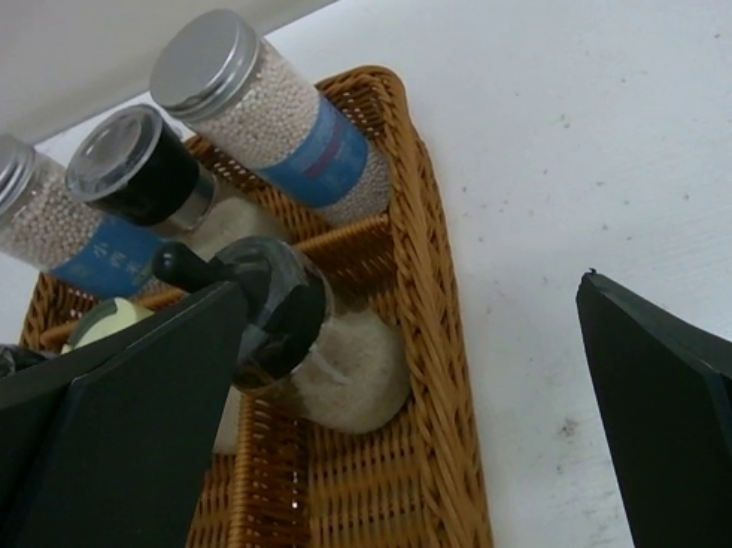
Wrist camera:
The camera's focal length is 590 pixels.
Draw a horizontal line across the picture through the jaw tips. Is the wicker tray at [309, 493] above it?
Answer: No
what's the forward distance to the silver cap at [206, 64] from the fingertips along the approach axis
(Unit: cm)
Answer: About 14.9 centimetres
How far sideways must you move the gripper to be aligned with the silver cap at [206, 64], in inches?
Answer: Left: 3.9 inches
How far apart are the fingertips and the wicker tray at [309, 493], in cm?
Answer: About 20.8 centimetres
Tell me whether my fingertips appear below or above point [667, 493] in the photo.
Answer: Above
